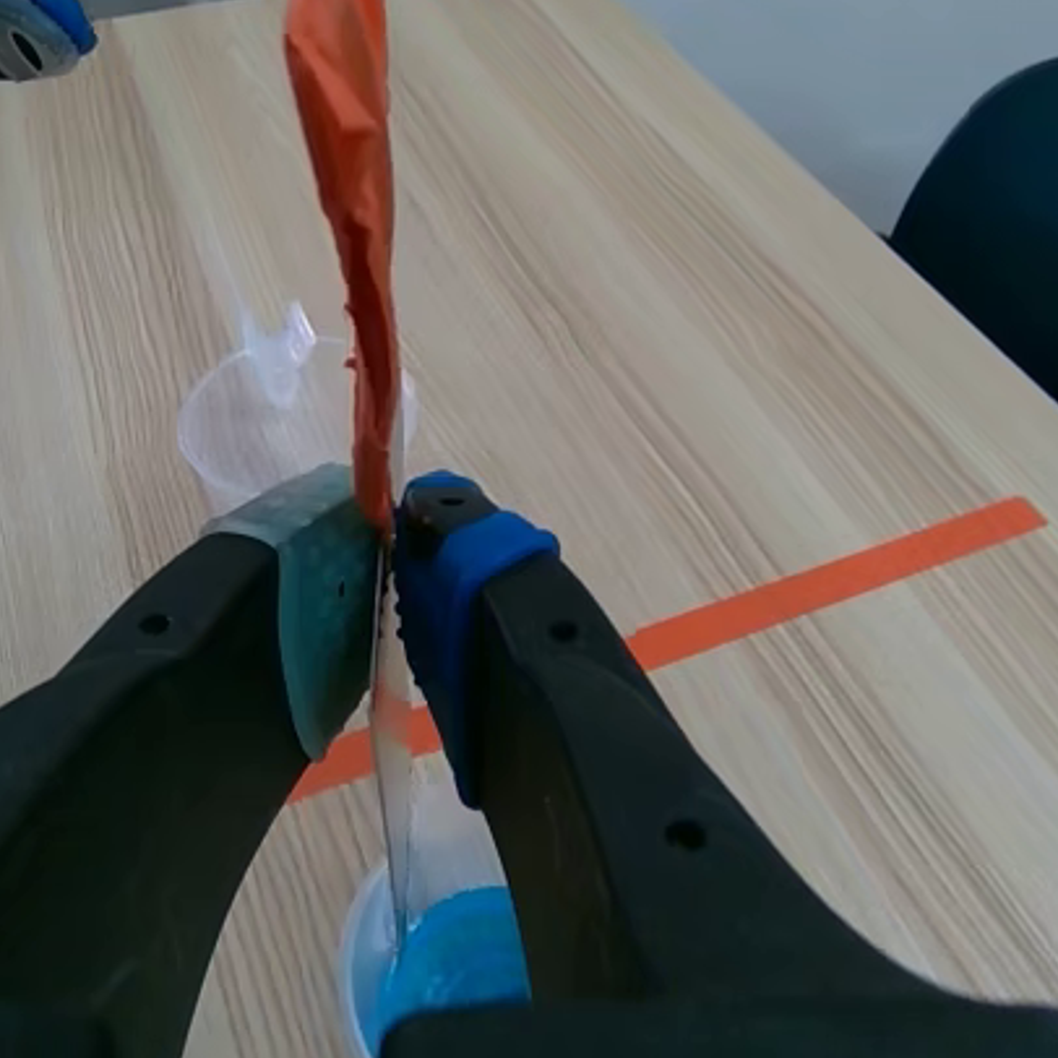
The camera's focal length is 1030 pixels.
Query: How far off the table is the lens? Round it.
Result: 15 inches.
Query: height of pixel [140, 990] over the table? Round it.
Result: 12 inches.
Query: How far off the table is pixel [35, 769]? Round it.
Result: 12 inches.
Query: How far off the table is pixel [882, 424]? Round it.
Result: 0 inches.
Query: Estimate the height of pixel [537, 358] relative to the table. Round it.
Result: 0 inches.
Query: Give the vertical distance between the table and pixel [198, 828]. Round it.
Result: 12 inches.
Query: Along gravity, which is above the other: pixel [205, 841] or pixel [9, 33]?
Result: Pixel [205, 841].
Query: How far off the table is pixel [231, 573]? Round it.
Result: 12 inches.
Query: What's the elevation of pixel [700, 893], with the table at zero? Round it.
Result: 12 inches.
